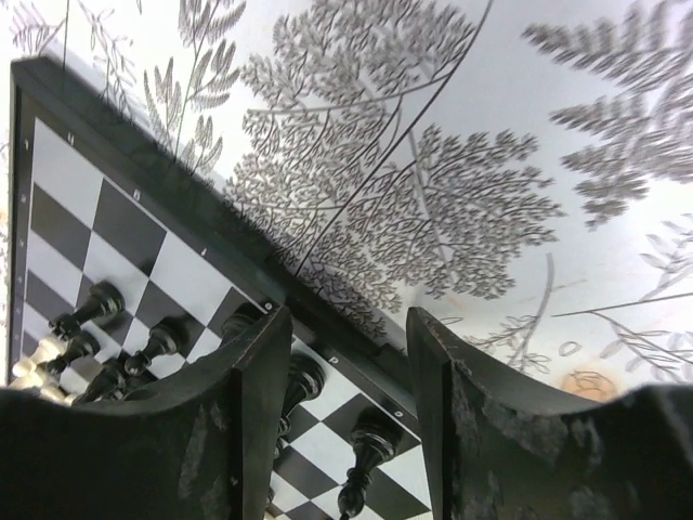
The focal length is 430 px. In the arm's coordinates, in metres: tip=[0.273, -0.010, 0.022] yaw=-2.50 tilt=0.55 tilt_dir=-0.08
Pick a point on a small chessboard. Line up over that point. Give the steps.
Small chessboard: at (88, 230)
Going straight down, the gripper lands at: (362, 298)
Offset right in the image: about -0.119 m
Offset up in the image: about 0.016 m
Image right, in the arm's axes = (cos(yaw), sin(yaw)) = (cos(-2.50), sin(-2.50)) = (-0.801, -0.598)
Image up, in the arm's axes = (-sin(yaw), cos(yaw)) = (0.598, -0.801)
Move = offset right * image right + offset up * image up = -0.119 * (-0.801, -0.598) + 0.016 * (0.598, -0.801) = (0.105, 0.058) m
New position = tip + move = (0.273, -0.010) + (0.105, 0.058) = (0.378, 0.048) m
Distance to move = sqrt(0.105^2 + 0.058^2) = 0.120 m
Lined up before moving (within 0.02 m)? 0.120 >= 0.02, so no
